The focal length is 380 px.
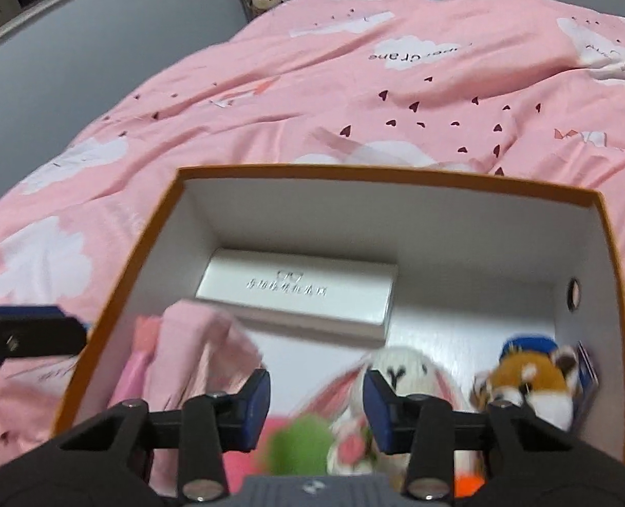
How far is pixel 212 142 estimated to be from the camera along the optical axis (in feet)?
1.272

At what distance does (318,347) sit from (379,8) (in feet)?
2.920

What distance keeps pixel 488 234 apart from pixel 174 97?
58.2 centimetres

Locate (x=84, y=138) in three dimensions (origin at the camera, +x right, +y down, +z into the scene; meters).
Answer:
(-0.402, -0.213, 0.576)

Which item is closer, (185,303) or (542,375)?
(542,375)

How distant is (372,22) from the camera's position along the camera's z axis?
2.098 feet

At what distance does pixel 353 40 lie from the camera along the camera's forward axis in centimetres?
60.7

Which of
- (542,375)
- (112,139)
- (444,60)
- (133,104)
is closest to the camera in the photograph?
(542,375)

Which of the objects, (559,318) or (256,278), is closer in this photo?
(559,318)

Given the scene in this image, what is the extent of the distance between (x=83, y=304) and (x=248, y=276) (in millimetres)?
141

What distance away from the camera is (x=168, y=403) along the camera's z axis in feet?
0.656

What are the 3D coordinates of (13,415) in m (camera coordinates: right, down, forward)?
(-0.253, 0.128, 0.228)

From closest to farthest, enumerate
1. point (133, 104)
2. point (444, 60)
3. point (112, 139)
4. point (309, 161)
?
point (309, 161), point (444, 60), point (112, 139), point (133, 104)

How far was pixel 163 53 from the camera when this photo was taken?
60.17 inches

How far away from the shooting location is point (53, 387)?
0.807 ft

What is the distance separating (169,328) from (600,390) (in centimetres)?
25.6

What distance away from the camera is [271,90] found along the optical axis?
53.1 centimetres

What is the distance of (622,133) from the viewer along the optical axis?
369 millimetres

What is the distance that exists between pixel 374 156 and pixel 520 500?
341 millimetres

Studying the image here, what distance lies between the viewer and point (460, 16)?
55.6cm

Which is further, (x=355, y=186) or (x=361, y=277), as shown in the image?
(x=361, y=277)

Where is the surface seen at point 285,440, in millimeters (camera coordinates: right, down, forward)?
(-14, 97, 184)

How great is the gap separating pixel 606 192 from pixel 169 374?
36.7 centimetres
